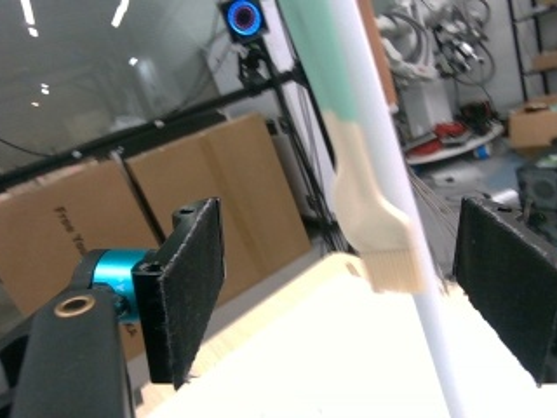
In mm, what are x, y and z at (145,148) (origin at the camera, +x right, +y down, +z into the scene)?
(-718, -326, 2095)

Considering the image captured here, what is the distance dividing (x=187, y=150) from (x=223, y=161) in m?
0.20

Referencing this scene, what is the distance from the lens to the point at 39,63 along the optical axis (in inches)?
98.62

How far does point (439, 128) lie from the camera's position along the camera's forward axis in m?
2.88

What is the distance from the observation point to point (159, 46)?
2828 millimetres

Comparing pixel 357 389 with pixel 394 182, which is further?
pixel 357 389

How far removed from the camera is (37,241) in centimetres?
174.2

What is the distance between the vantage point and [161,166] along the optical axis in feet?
6.42

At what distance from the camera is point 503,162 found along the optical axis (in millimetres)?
2519

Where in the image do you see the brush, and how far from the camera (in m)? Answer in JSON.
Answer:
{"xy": [371, 216], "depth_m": 0.214}

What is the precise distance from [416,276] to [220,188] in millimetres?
1929

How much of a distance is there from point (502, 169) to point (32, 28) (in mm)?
3165

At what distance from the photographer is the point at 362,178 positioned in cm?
21.4

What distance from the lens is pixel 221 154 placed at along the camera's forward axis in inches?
82.29

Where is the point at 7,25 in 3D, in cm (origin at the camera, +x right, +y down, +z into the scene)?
(-166.1, -113.2, 241.6)

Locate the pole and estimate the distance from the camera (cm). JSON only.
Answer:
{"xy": [411, 215], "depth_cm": 21.7}

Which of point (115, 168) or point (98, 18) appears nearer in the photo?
point (115, 168)

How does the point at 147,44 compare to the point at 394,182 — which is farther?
the point at 147,44

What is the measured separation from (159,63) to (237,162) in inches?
49.66
